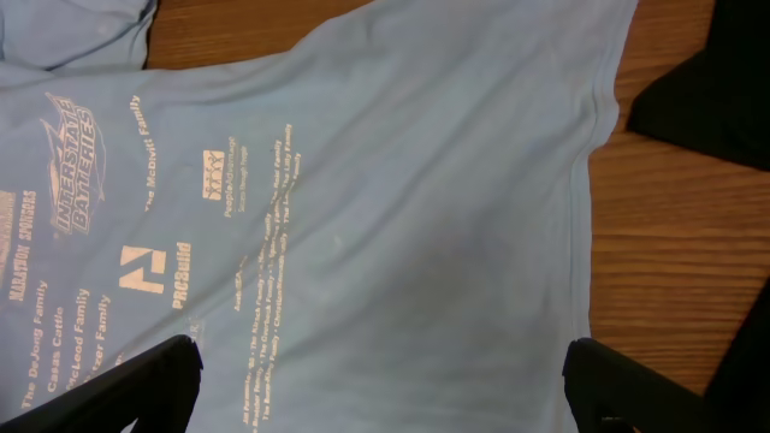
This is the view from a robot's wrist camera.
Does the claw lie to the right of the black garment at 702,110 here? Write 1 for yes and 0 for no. 0
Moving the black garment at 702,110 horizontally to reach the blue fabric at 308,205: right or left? left
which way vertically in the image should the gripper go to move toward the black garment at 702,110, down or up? up
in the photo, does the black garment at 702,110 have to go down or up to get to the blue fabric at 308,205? down
